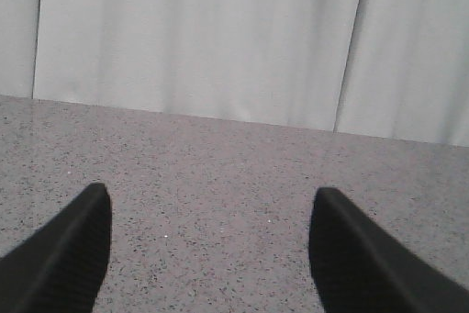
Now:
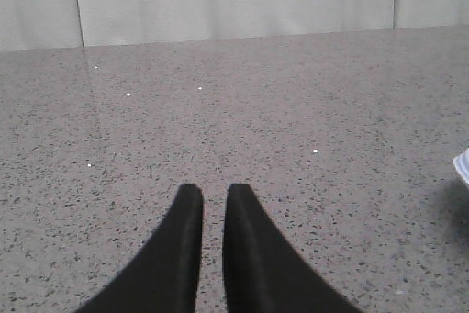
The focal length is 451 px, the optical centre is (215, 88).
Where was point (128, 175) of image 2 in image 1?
hidden
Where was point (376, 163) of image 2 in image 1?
[295, 303]
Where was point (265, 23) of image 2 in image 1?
[218, 105]
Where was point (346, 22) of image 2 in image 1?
[292, 117]
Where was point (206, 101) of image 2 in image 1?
[147, 194]
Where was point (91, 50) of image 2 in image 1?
[39, 104]
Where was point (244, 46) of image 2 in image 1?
[193, 127]
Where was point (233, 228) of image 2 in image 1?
on the gripper
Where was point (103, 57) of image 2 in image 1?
[51, 116]
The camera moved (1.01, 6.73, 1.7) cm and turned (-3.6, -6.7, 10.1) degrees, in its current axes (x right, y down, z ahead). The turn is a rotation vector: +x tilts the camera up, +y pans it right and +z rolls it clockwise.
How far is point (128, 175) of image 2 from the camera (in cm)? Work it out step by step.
Match in image 1: hidden, so can't triangulate
Depth by eye ≈ 31.3 cm
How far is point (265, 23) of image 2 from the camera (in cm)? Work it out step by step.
Match in image 1: (218, 105)
Lens distortion: small
With the camera's turn undone = (218, 105) rotated by (3.6, 6.7, -10.1) degrees = (271, 71)
Parallax in y = 71 - 23 = 48 px
Pixels from centre = 71 - 88 = -17 px
Depth = (focal length × move down - pixels from centre × move ahead) / parallax = (451 × 6.73 - (-17) × 1.7) / 48 = (3035.23 - (-28.9)) / 48 = 3064.13 / 48 = 63.8 cm
